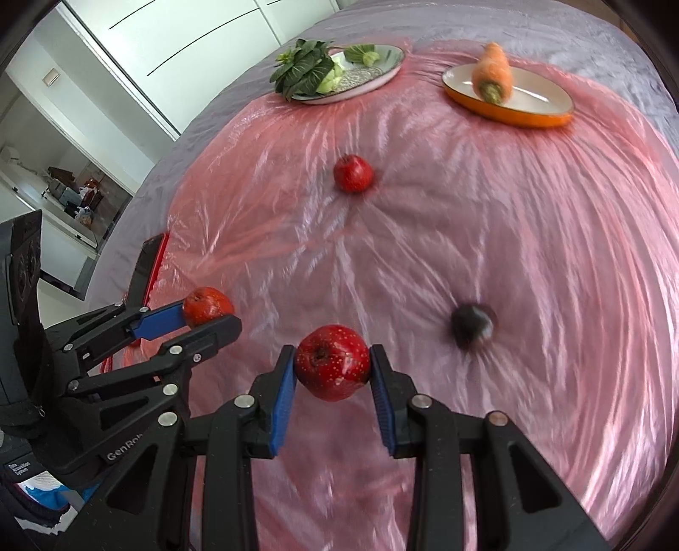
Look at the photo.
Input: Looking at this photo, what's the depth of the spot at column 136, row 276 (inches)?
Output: roughly 12.0 inches
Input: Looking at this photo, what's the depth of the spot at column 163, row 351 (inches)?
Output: roughly 4.4 inches
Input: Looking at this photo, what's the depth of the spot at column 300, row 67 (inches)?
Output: roughly 10.4 inches
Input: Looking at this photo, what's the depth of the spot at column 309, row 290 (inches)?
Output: roughly 7.3 inches
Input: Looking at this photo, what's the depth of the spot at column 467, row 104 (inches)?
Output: roughly 7.8 inches
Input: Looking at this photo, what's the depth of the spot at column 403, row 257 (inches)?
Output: roughly 6.5 inches
